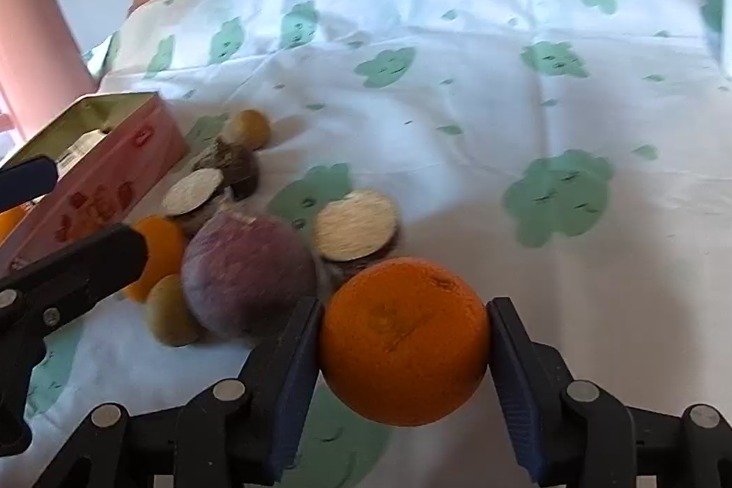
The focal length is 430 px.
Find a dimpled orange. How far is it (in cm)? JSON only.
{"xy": [403, 339], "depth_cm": 9.5}
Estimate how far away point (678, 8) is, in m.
0.288
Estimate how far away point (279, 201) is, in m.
0.212
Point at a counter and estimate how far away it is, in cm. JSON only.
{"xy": [640, 275], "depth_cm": 14.3}
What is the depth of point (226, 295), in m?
0.125
